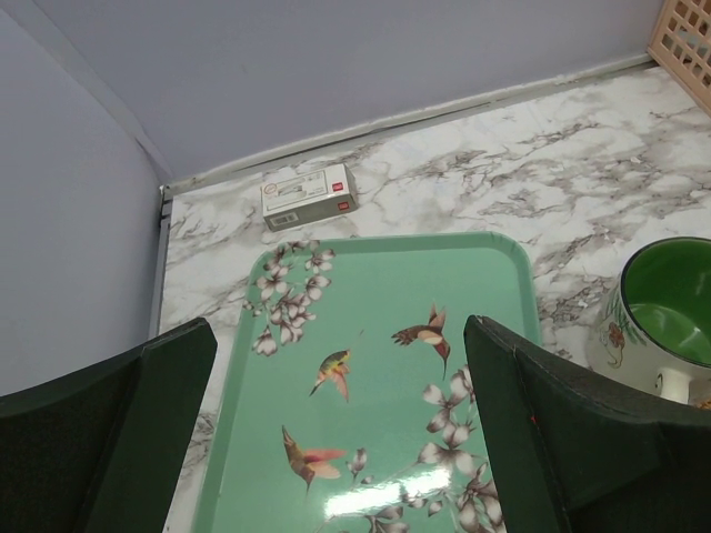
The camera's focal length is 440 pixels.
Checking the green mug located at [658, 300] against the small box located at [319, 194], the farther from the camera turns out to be the small box.
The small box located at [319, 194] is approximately 5.7 cm in width.
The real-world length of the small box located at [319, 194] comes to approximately 11.6 cm.
